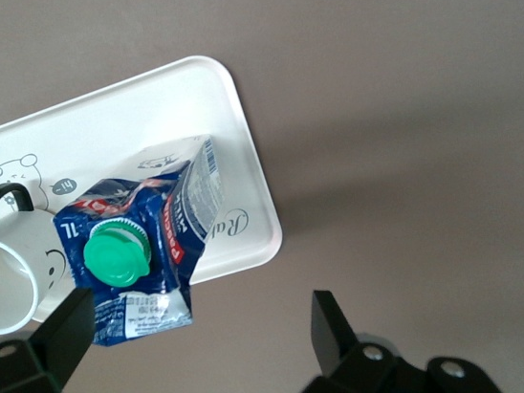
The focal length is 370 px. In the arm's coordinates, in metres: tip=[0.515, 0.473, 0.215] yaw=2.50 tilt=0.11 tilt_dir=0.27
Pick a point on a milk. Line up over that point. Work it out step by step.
Milk: at (140, 255)
Going straight down, the gripper lands at: (232, 180)
Gap right in the image ≈ -0.034 m
Gap up in the image ≈ 0.015 m, after correcting for the viewing angle (in raw pixels, the point is below the landing spot)
Image right, in the arm's axes = (cos(yaw), sin(yaw)) = (cos(2.50), sin(2.50)) = (-0.801, 0.598)
Image up, in the arm's axes = (-sin(yaw), cos(yaw)) = (-0.598, -0.801)
Move = gap right * image right + gap up * image up = -0.034 * (-0.801, 0.598) + 0.015 * (-0.598, -0.801) = (0.018, -0.032) m
Goal = tip + move = (0.515, 0.473) + (0.018, -0.032) = (0.533, 0.441) m
Length of the move = sqrt(0.018^2 + (-0.032)^2) = 0.037 m
Lined up to begin with (within 0.02 m)? 0.037 >= 0.02, so no
